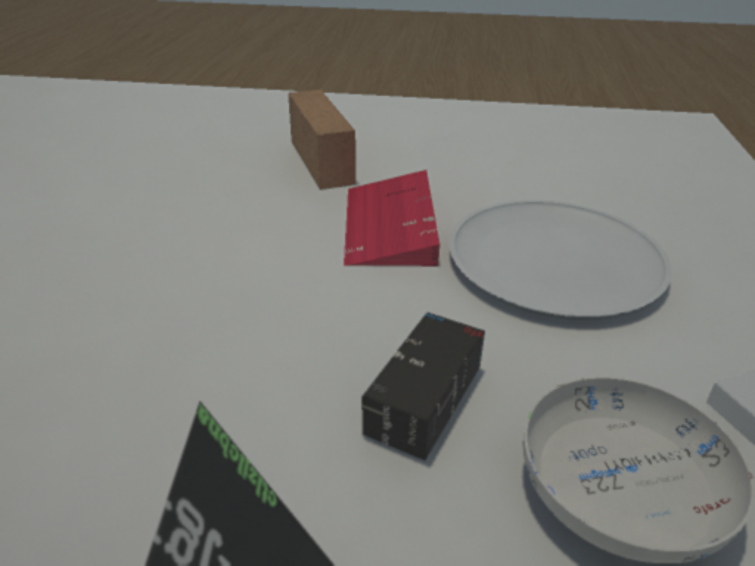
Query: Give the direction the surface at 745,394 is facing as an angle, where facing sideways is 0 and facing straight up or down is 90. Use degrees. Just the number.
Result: 89
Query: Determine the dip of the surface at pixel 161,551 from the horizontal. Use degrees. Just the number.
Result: 66
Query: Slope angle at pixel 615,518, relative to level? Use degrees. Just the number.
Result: 0
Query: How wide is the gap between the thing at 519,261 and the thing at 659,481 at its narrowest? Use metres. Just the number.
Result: 0.068
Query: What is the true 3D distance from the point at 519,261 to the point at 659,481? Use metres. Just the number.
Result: 0.187
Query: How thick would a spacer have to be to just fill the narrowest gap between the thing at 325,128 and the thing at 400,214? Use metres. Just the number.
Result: 0.004
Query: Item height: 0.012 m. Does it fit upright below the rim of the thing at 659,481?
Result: Yes.
